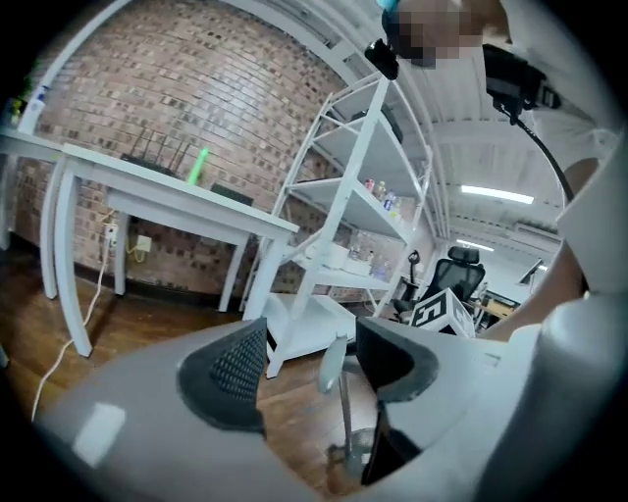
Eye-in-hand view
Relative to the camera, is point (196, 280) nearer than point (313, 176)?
yes
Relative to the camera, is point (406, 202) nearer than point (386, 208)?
no
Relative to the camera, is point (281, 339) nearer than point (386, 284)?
yes
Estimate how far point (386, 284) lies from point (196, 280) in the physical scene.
roughly 1377 mm
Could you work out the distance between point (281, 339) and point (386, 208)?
roughly 983 mm
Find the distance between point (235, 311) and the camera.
roughly 1007 mm
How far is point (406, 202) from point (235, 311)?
roughly 2907 mm
